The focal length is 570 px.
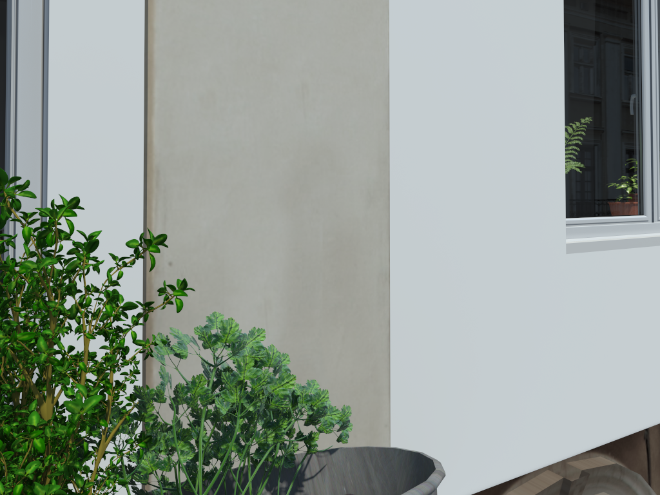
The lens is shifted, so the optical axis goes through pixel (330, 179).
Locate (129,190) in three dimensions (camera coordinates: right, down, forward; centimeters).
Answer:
(-45, 2, 127)

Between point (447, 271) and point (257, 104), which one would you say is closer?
point (257, 104)

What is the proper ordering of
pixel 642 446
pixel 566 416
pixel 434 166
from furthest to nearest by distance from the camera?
1. pixel 642 446
2. pixel 566 416
3. pixel 434 166

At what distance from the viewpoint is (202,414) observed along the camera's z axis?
354mm

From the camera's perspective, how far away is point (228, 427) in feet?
1.27

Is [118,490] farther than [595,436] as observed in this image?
No

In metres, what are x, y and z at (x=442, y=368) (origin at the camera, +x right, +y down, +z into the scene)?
(0.34, 0.58, 1.74)

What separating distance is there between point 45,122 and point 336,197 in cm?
69

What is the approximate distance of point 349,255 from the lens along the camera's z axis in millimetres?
1465

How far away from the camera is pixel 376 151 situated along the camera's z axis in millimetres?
1516

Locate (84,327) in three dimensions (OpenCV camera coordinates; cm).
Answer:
(-14, 8, 32)

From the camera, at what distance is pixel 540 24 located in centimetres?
201

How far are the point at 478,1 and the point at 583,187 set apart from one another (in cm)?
96

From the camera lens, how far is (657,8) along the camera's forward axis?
2.64 m

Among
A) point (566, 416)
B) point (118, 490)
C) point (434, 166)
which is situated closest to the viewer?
point (118, 490)

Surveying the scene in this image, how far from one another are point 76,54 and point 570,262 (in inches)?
68.8

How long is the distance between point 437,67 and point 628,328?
4.43 ft

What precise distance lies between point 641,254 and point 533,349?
2.35 ft

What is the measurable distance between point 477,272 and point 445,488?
662mm

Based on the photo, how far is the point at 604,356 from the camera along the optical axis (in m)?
2.16

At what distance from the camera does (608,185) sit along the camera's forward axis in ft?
7.94

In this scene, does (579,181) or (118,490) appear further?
(579,181)

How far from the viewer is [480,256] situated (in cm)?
183
